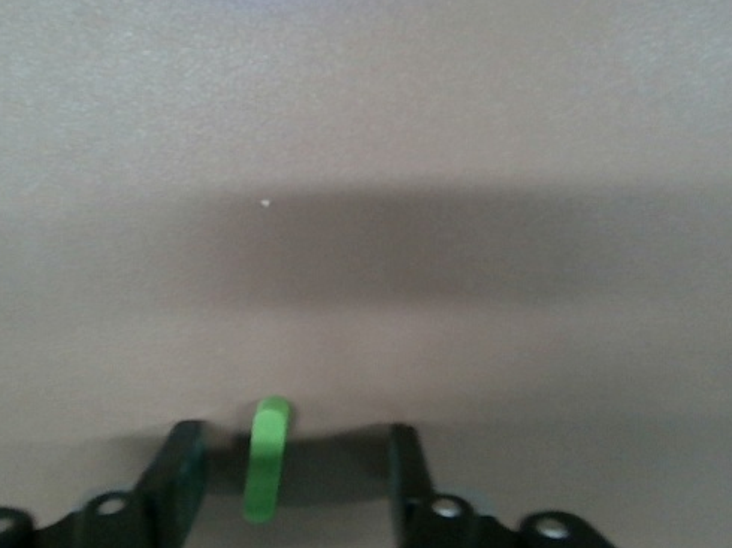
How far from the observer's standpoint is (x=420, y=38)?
13.9 cm

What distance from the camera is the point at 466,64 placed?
0.14 m

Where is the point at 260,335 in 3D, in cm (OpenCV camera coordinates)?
(-2.8, 1.6, 15.1)

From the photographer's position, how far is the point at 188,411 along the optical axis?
15.4cm

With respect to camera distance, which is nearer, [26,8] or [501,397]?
[26,8]

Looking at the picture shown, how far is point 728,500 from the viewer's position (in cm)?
17.2

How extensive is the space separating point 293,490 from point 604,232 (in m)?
0.11

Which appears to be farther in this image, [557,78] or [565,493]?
[565,493]

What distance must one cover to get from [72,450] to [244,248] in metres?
0.07

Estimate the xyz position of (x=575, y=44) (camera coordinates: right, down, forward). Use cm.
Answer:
(5.2, -5.7, 14.2)

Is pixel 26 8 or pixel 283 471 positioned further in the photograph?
pixel 283 471

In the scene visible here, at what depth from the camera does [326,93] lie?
14.0cm

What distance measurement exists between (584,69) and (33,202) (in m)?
0.14

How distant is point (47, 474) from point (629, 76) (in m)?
0.18

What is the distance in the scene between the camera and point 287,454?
0.16 m

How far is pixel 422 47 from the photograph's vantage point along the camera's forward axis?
0.456ft

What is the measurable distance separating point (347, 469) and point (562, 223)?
0.09 m

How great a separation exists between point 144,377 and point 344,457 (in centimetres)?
5.8

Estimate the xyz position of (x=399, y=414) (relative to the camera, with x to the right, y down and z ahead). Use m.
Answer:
(0.009, 0.038, 0.158)

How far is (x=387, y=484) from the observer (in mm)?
162

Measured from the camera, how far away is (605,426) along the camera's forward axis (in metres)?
0.16
